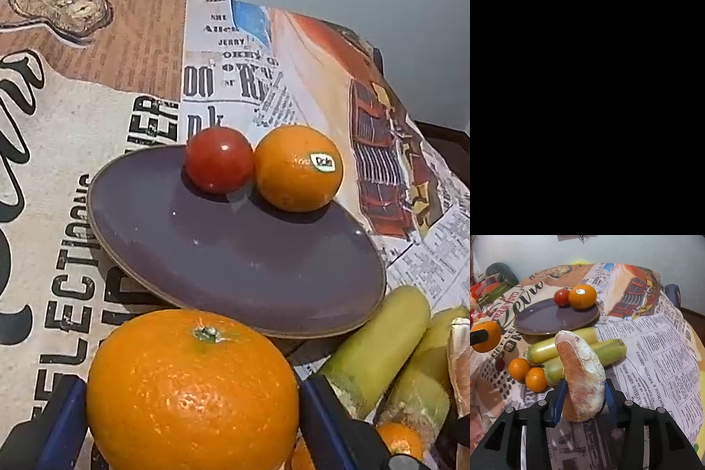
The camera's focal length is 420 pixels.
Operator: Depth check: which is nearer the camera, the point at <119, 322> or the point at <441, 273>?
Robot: point at <119, 322>
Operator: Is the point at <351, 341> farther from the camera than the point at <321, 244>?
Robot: No.
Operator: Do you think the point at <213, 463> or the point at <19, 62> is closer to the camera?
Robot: point at <213, 463>
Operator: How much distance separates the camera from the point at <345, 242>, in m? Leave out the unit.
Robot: 0.296
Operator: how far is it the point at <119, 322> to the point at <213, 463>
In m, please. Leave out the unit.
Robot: 0.130
